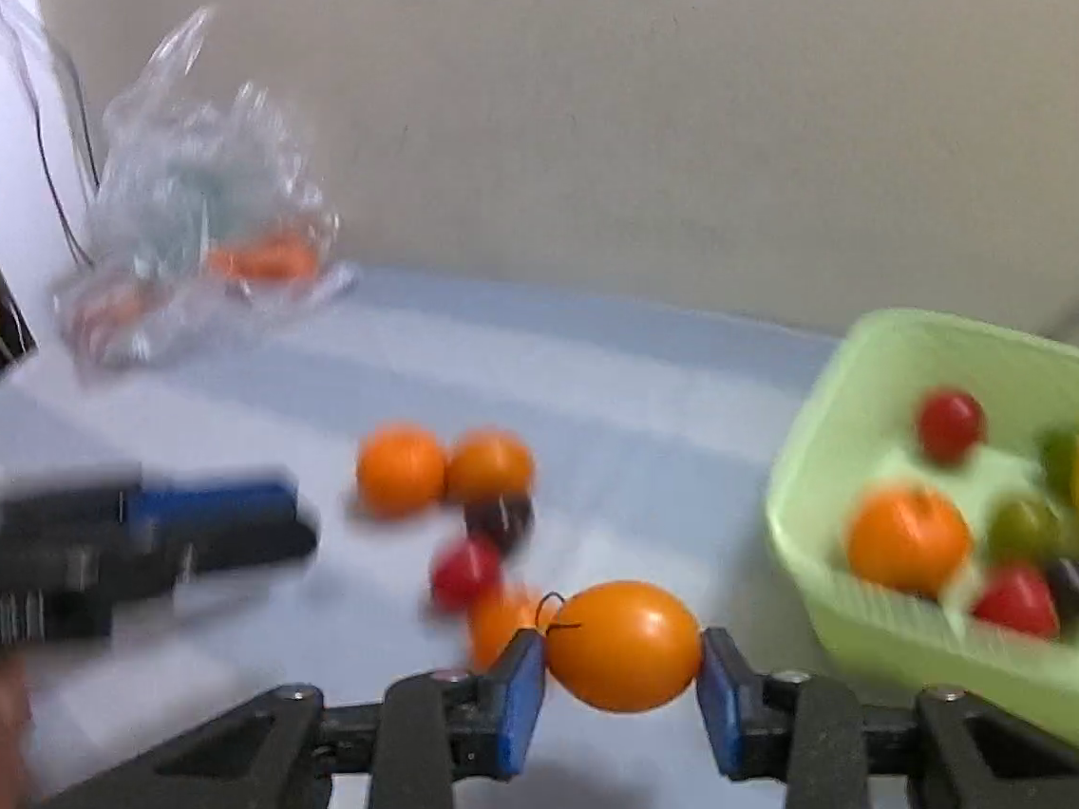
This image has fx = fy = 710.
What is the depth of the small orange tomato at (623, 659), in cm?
14.1
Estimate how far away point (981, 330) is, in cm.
28.8
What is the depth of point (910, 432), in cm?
29.5
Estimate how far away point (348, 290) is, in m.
0.440
